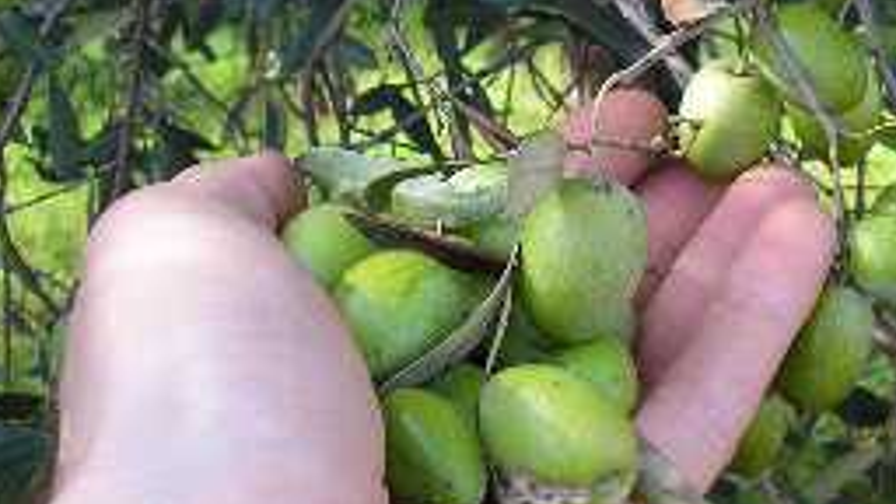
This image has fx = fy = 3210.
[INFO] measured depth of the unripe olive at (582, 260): 22.5 inches.
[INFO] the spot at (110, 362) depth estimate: 22.7 inches.
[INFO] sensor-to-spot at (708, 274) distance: 25.6 inches.
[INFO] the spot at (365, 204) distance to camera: 24.0 inches.
